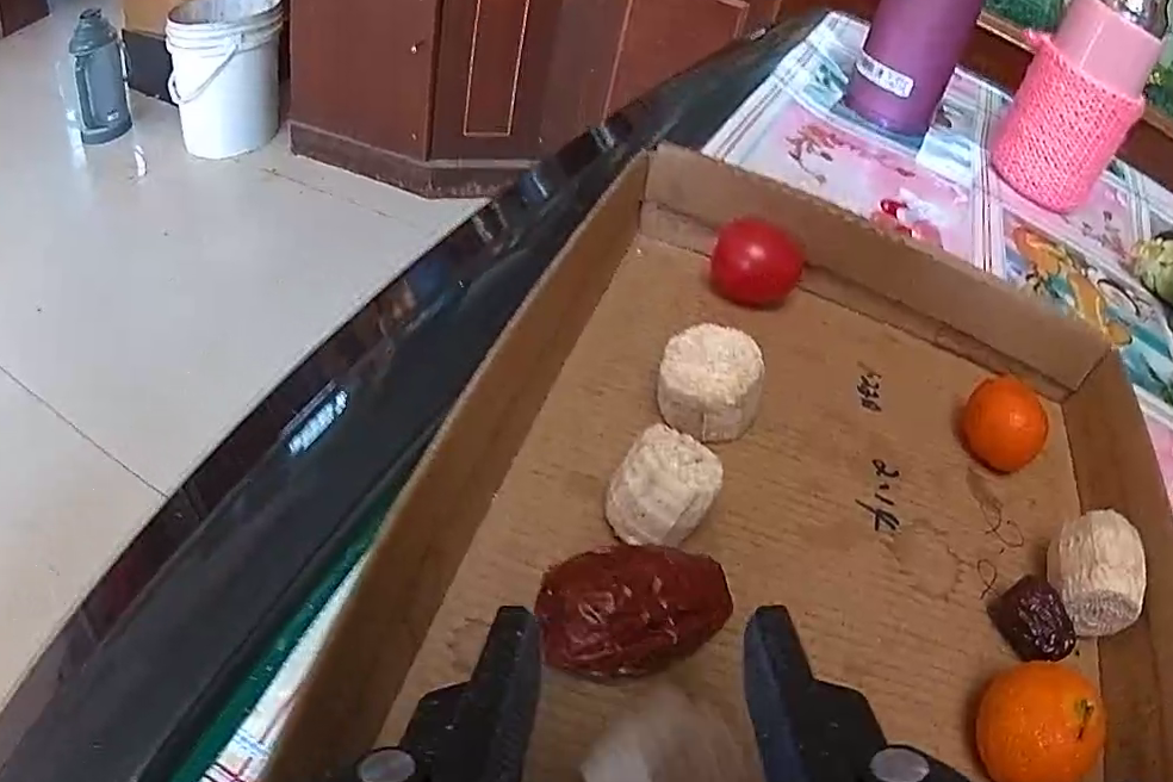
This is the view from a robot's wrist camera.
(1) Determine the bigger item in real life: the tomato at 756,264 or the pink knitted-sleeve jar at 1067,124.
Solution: The pink knitted-sleeve jar.
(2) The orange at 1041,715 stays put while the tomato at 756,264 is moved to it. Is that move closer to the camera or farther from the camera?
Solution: Closer.
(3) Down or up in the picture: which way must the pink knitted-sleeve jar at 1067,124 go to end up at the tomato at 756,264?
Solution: Down.
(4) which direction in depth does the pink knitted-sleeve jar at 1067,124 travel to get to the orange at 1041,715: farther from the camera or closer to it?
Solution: Closer.
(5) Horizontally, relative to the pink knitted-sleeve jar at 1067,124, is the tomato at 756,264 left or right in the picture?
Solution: Left.
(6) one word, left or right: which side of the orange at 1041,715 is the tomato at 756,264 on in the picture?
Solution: Left.
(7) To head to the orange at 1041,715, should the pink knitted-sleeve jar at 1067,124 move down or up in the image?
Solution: Down.
